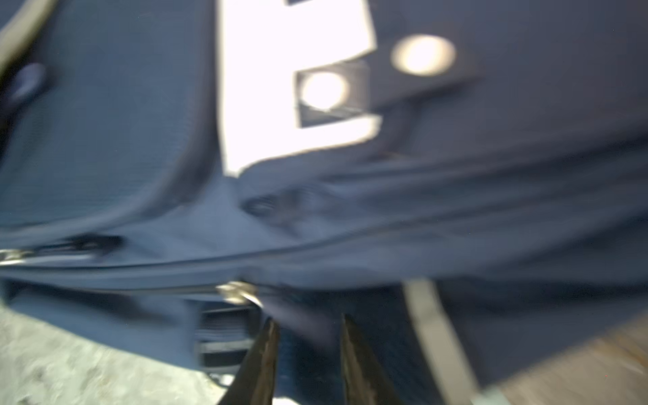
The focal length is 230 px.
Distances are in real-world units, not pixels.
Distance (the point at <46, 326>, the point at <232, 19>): 12.2 in
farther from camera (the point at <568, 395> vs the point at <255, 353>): the point at <568, 395>
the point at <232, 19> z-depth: 4.1 in
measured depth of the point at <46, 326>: 8.5 in
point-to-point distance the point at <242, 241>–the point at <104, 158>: 2.9 in
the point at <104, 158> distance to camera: 4.0 in
